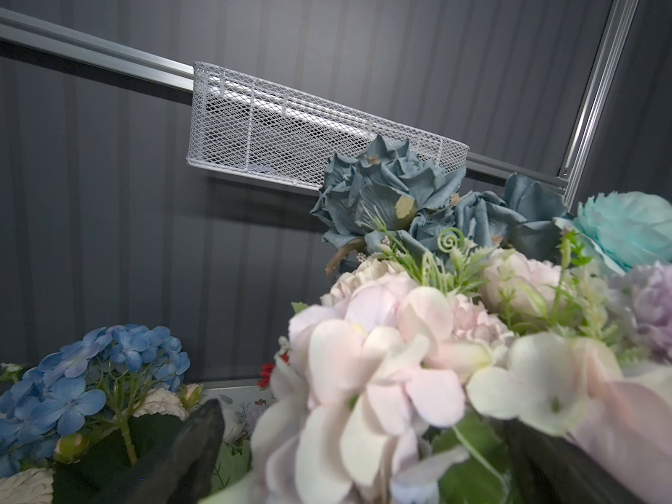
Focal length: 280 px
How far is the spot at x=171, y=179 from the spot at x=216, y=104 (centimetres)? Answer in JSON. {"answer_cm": 13.9}
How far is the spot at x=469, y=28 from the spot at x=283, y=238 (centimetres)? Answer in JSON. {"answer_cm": 47.6}
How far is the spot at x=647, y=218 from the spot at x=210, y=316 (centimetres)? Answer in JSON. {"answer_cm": 55.7}
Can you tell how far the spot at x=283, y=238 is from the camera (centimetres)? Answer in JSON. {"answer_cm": 51.3}
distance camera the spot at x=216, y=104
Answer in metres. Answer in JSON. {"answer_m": 0.375}
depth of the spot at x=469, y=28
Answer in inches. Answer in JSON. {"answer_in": 18.7}
